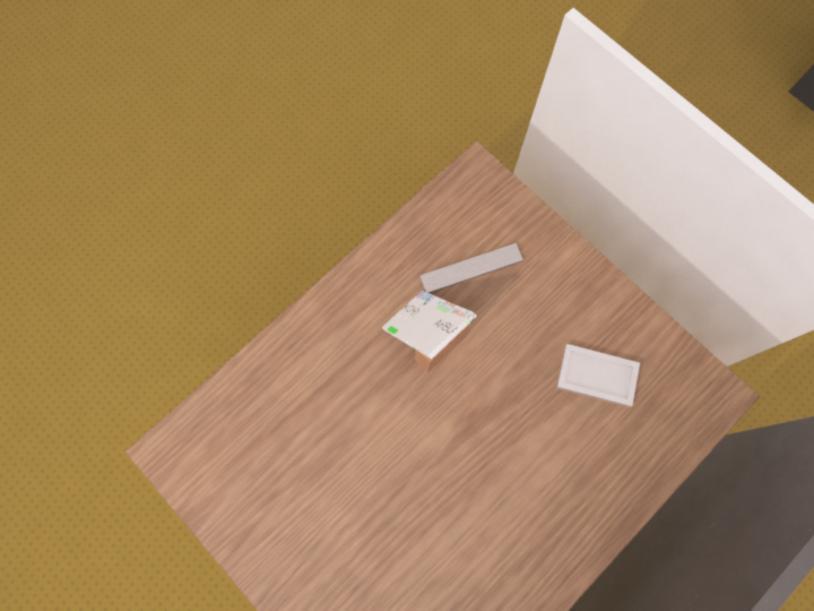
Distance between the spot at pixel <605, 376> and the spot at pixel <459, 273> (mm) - 288 mm
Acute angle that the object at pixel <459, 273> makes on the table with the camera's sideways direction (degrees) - 20°
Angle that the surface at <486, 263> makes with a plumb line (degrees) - 90°
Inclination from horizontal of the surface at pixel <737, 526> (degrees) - 90°
